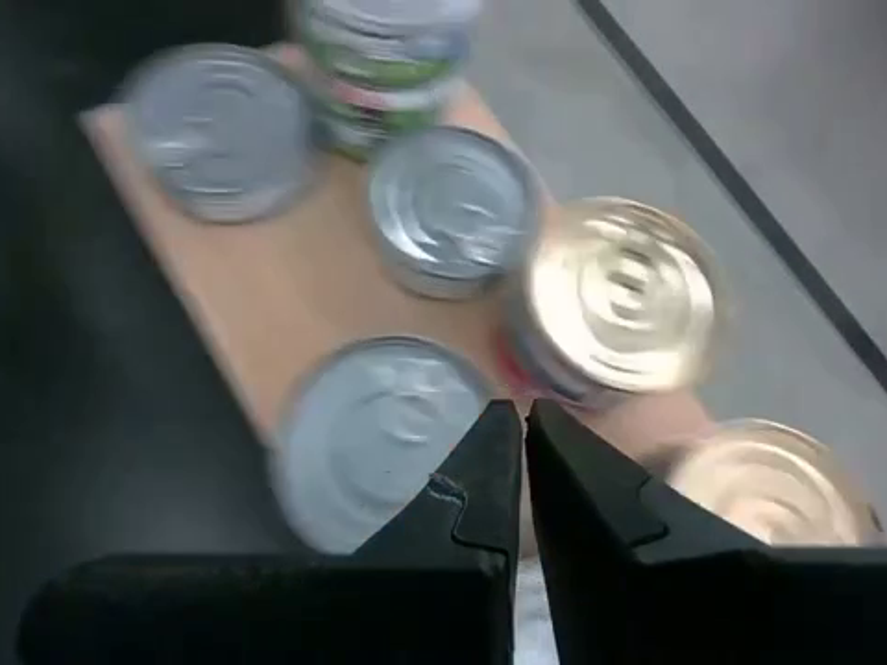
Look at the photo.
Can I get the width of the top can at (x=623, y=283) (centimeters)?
around 8.6 cm
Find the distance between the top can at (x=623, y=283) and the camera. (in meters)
around 0.250 m
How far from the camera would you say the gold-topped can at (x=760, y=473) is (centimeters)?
around 22.4 cm
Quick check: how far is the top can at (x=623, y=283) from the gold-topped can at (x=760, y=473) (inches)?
around 3.5 in
